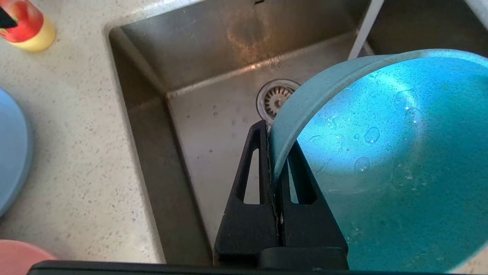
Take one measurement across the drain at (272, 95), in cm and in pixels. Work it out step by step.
Physical size ≈ 10.1 cm
Endpoints: (259, 115), (285, 79)
Size in pixels = √((285 − 259)² + (115 − 79)²) = 44 px
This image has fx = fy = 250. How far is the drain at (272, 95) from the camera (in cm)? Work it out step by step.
Depth = focal length × physical size ÷ size in pixels = 250 × 10.1 ÷ 44 = 57.4 cm
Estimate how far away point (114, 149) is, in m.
0.286
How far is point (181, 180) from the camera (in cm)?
45.6
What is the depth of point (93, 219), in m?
0.267
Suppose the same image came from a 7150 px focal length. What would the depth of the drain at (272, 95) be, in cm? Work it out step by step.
Depth = focal length × physical size ÷ size in pixels = 7150 × 10.1 ÷ 44 = 1641.2 cm
